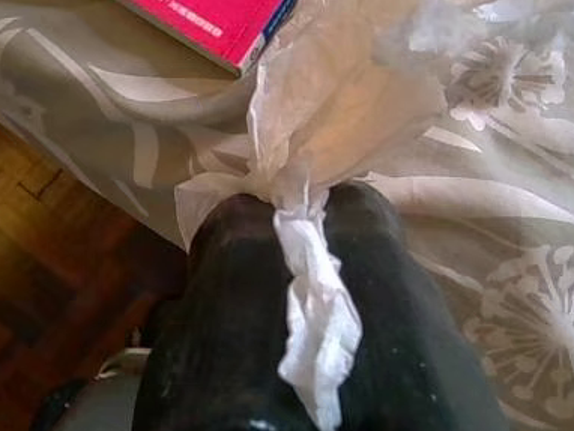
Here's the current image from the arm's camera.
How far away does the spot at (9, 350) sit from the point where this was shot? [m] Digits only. 0.651
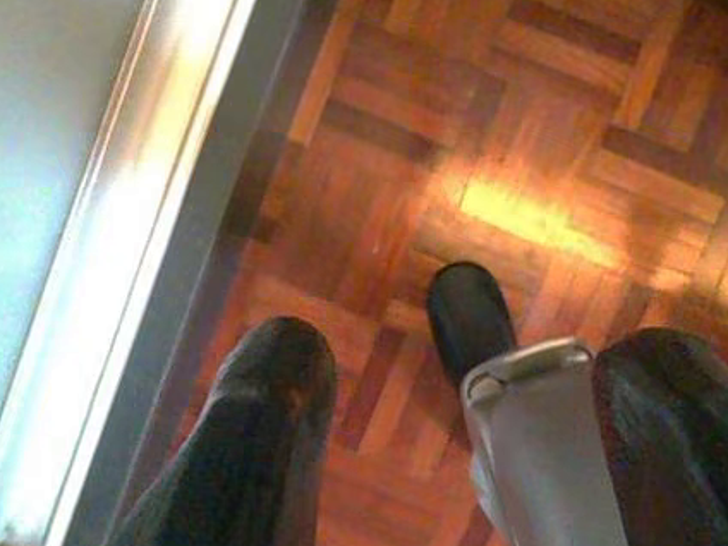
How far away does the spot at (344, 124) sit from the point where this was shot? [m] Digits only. 0.660
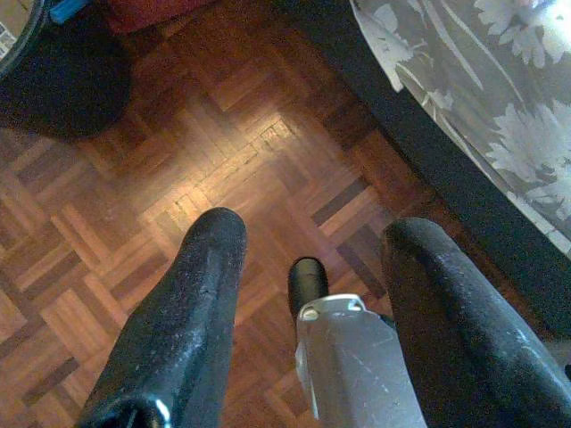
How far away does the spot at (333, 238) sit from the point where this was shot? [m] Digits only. 0.665
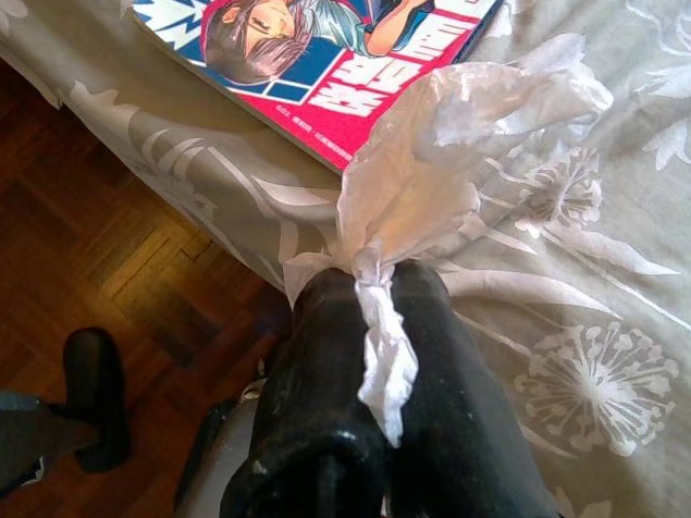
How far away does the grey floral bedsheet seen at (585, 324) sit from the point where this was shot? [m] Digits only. 0.245
